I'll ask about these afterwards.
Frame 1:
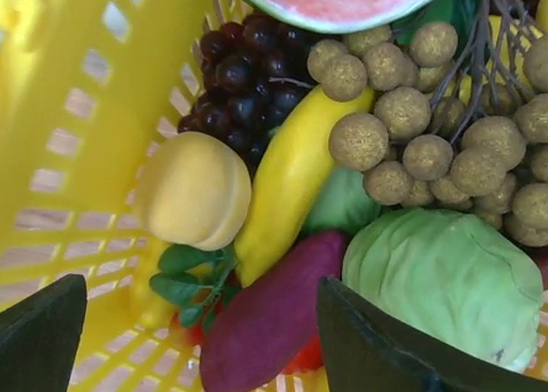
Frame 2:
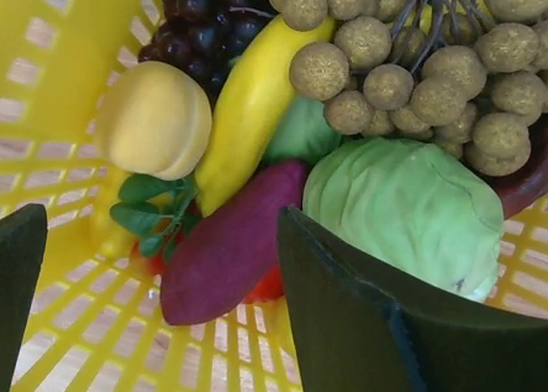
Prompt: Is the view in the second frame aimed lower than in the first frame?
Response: Yes

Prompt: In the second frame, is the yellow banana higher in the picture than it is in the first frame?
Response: Yes

